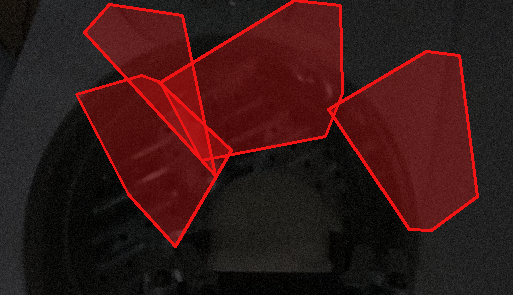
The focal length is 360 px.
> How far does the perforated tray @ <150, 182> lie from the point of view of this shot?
32.2cm
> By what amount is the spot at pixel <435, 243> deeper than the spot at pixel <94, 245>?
18.9cm
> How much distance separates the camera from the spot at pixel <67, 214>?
29.1cm
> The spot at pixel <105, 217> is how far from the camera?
31.0cm
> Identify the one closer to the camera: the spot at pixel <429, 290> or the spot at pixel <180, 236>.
the spot at pixel <180, 236>
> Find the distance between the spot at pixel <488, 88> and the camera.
49.1cm
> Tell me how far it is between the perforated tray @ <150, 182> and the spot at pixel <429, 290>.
39.8cm
